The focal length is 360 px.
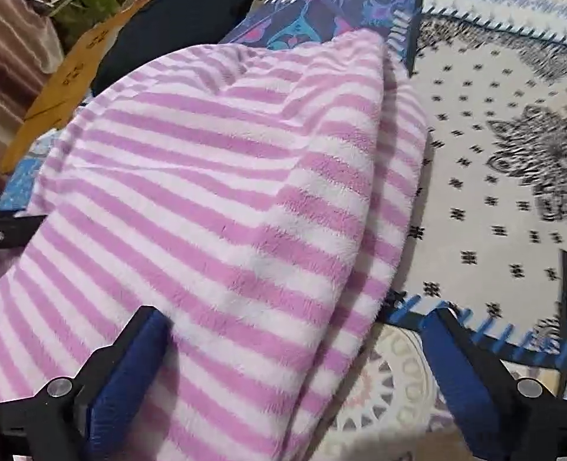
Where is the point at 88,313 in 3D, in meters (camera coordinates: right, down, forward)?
(-0.074, 0.032, 0.122)

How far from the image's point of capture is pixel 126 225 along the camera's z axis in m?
0.142

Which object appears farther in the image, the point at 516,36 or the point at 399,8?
the point at 399,8

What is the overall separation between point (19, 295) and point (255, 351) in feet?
0.411

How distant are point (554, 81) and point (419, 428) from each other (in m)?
0.251

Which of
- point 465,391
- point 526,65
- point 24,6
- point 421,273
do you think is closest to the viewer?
point 465,391

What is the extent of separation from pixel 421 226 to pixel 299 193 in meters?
0.060

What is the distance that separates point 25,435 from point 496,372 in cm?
10.8

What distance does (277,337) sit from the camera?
0.101 metres

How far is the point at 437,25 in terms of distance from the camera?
0.792 ft

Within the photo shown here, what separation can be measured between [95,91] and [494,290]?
530mm

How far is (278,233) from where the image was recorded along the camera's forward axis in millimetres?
112

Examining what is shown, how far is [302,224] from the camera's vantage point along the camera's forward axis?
113 millimetres

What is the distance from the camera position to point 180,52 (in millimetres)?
229

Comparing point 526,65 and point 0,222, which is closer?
point 0,222

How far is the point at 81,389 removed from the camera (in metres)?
0.069

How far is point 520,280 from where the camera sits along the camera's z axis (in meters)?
0.125

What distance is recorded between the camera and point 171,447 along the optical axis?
0.090 meters

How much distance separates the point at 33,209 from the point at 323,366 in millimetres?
206

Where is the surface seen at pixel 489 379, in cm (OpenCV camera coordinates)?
(4.7, 3.5, 7.0)

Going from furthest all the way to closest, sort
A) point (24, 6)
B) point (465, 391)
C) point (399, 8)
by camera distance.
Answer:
point (24, 6) → point (399, 8) → point (465, 391)

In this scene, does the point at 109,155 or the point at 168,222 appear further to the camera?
the point at 109,155

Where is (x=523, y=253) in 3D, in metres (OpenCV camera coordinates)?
(0.102, 0.011, 0.131)
